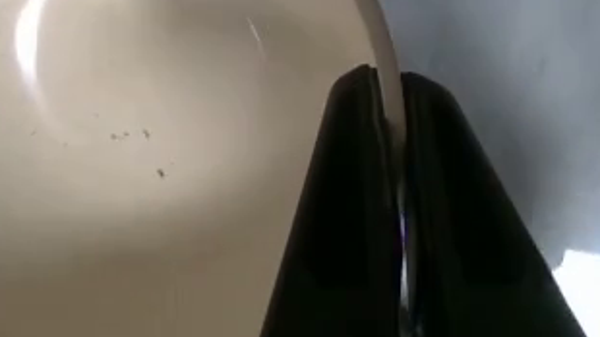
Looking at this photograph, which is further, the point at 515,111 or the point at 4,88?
the point at 515,111

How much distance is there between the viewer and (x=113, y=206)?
0.643 ft

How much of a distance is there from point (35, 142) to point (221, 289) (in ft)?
0.238

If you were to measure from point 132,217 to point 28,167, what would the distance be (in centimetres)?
3.5

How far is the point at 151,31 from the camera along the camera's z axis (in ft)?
0.601

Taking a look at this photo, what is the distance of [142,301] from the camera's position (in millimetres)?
190

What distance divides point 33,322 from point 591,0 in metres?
0.593

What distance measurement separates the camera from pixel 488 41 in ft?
2.102

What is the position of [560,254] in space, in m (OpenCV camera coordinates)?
(0.282, 0.093, 0.681)

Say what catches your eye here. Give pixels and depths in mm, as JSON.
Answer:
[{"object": "bowl", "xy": [37, 93], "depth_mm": 194}]

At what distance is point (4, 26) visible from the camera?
0.619 ft

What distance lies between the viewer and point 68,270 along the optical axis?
7.70 inches

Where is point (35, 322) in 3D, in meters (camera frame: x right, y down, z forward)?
(-0.074, 0.043, 0.189)

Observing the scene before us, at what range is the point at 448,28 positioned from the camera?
2.125 feet

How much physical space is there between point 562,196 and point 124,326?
57.9cm

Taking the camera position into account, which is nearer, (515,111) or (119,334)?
(119,334)

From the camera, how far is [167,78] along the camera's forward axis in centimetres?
18.5
